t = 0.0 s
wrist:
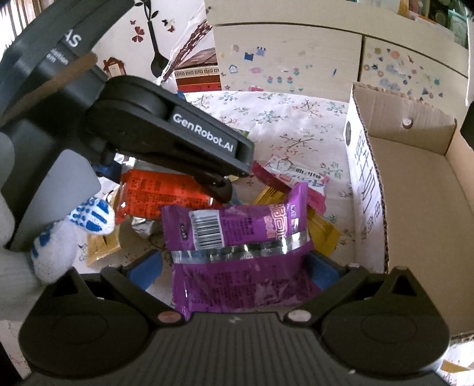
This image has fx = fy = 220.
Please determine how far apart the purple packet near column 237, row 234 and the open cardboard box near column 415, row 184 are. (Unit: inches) 9.0 inches.
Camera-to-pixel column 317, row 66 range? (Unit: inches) 12.1 inches.
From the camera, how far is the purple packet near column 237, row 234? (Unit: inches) 5.2 inches.
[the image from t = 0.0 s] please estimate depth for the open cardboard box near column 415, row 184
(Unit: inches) 7.9 inches.
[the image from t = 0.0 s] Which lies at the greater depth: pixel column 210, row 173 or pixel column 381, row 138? Pixel column 381, row 138.
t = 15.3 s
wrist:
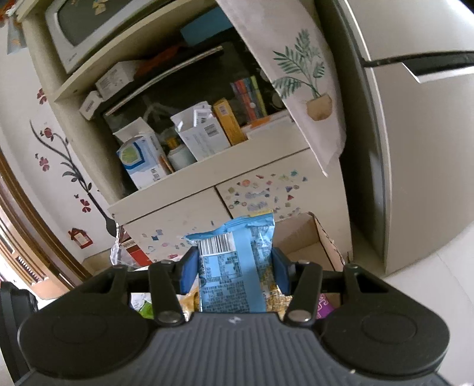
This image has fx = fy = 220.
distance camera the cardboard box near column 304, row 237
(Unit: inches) 14.7 inches.
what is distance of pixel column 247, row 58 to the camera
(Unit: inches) 15.4 inches.
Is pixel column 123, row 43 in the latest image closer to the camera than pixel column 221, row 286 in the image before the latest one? No.
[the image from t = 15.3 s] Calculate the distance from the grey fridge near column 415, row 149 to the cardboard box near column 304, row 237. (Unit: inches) 10.7 inches.
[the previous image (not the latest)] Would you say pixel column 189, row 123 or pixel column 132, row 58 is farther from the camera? Pixel column 132, row 58.
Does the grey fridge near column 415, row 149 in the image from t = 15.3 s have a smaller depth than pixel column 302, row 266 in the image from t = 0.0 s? No.
